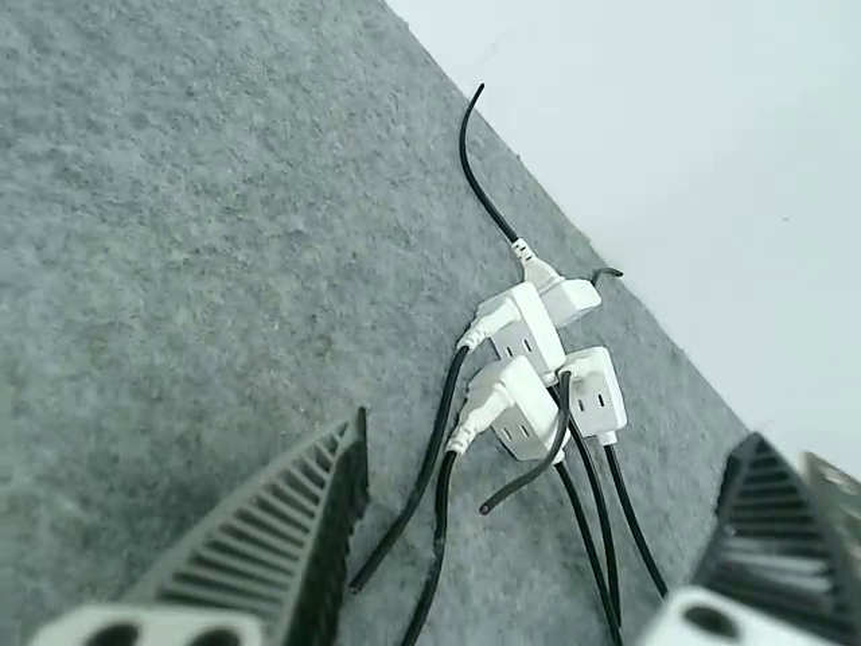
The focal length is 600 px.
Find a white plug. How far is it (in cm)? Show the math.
Location: (599, 413)
Opposite edges: (582, 350), (606, 444)
Apparent size = √((606 − 582)² + (444 − 350)²) = 97 px
Actual size ≈ 5.8 cm
Depth = focal length × actual size ÷ apparent size = 600 × 5.8 ÷ 97 = 35.9 cm
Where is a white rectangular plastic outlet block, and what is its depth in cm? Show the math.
Location: (530, 337)
Opposite edges: (496, 353), (553, 325)
Apparent size = √((553 − 496)² + (353 − 325)²) = 64 px
Actual size ≈ 3.4 cm
Depth = focal length × actual size ÷ apparent size = 600 × 3.4 ÷ 64 = 31.9 cm
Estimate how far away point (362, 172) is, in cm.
30.8
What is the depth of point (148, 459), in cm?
17.4
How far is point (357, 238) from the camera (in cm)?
28.4
